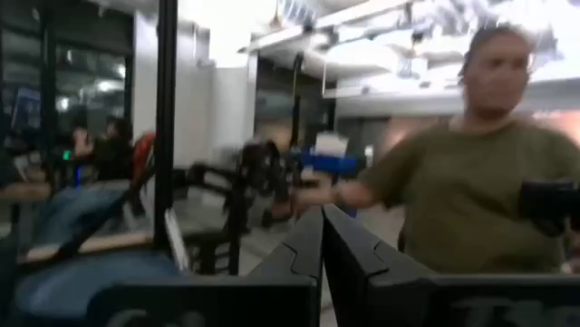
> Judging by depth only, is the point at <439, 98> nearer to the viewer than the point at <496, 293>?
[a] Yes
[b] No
[b] No
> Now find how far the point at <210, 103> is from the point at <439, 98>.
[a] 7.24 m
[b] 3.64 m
[b] 3.64 m
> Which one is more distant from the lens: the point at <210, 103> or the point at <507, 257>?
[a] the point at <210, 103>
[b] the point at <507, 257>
[a] the point at <210, 103>
